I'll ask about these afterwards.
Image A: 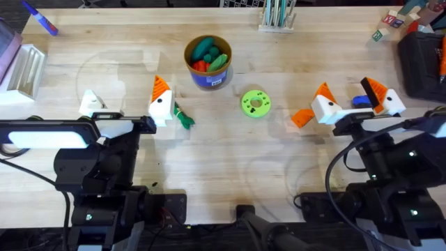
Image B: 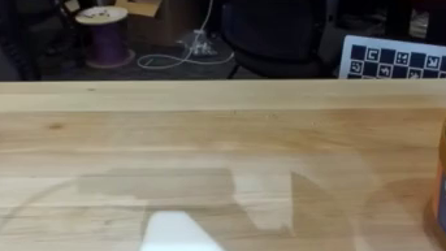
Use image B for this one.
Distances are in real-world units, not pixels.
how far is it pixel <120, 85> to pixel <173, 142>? roughly 7.1 inches
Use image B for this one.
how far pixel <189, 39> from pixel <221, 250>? roughly 122.8 inches
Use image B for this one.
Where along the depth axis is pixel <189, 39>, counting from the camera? roughly 134.9 inches
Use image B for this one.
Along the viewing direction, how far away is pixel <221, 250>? roughly 15.7 inches
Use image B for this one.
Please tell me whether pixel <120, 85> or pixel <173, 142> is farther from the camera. pixel <120, 85>
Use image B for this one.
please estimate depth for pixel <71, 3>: roughly 129.3 inches
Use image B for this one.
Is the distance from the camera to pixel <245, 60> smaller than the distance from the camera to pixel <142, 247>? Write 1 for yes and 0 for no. 0
